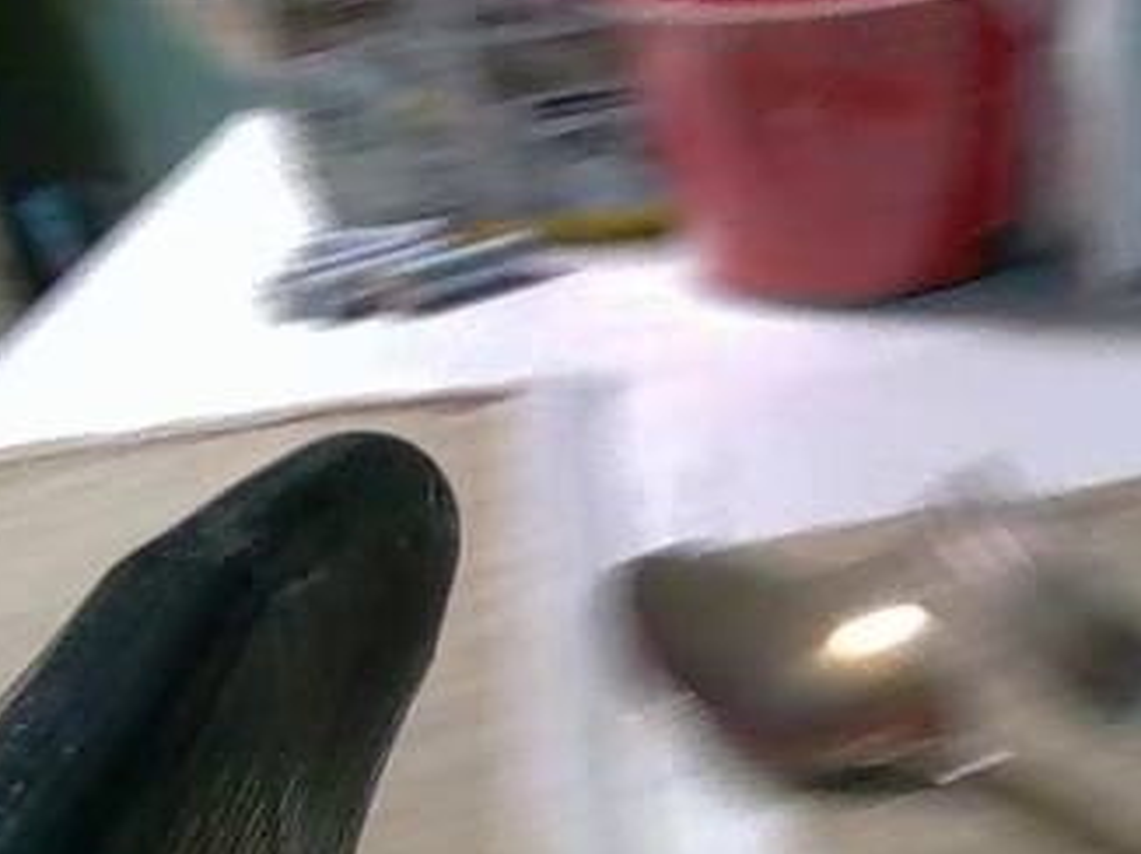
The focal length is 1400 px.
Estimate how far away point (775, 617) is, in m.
0.239
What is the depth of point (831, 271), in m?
0.368
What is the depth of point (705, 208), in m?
0.381
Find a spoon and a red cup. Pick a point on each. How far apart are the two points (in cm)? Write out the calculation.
Spoon: at (831, 677), depth: about 22.2 cm
Red cup: at (831, 106), depth: about 34.3 cm
Difference across the image: about 11.5 cm
Depth difference = 34.3 - 22.2 = 12.1 cm
Straight-line distance = sqrt(difference across the image^2 + depth difference^2) = sqrt(11.5^2 + 12.1^2) = 16.7 cm
